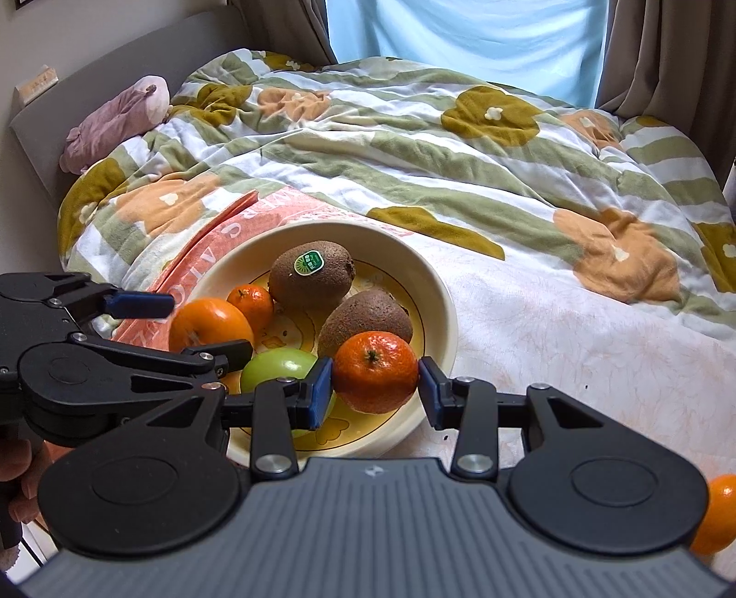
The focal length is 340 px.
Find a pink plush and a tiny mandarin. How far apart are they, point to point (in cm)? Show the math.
Pink plush: pixel (139, 108), depth: about 72.2 cm
Tiny mandarin: pixel (374, 366), depth: about 12.7 cm
Gap across the image: about 85.6 cm
Depth gap = 72.2 - 12.7 = 59.5 cm
Distance = sqrt(gap across the image^2 + depth gap^2) = sqrt(85.6^2 + 59.5^2) = 104.2 cm
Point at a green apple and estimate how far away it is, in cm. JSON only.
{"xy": [284, 362], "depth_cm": 17.7}
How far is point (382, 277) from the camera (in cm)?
27.2
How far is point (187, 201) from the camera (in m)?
0.69
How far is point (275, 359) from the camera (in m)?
0.18
